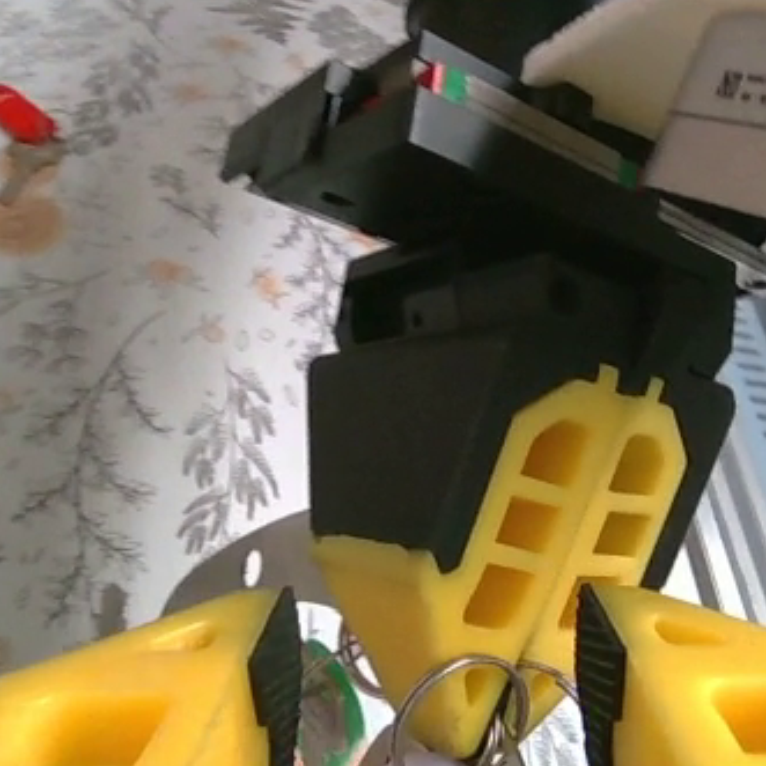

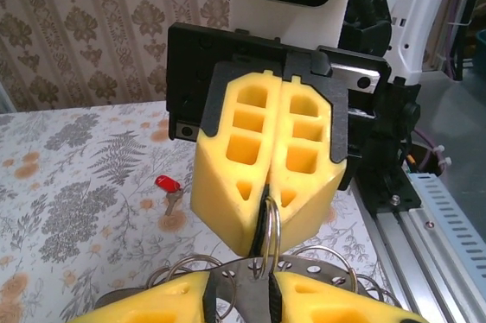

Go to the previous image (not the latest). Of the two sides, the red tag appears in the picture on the left.
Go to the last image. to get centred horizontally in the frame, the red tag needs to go right.
